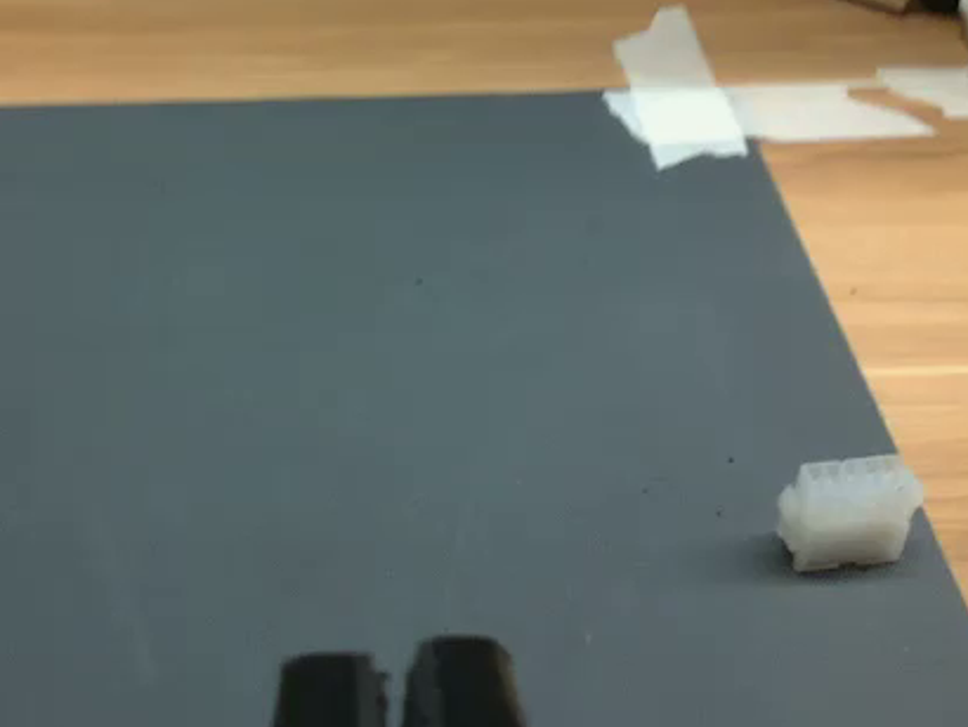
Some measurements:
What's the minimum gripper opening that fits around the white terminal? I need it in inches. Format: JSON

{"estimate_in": 1.2}

